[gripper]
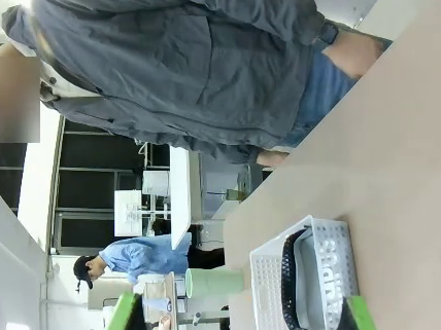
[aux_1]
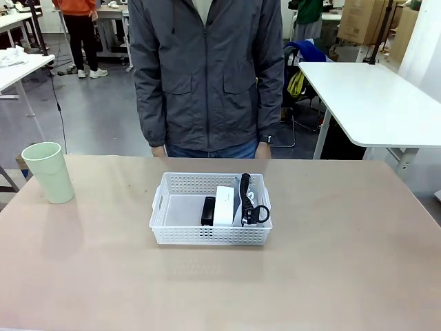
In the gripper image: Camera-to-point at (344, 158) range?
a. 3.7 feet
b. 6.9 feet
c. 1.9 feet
c
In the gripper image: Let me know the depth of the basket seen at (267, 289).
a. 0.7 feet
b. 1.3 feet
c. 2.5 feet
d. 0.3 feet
c
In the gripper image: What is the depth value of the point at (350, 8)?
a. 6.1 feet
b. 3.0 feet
a
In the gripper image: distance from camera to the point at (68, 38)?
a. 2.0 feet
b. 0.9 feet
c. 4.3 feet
a
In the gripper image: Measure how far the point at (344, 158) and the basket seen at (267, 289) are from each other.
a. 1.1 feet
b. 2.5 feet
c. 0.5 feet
a
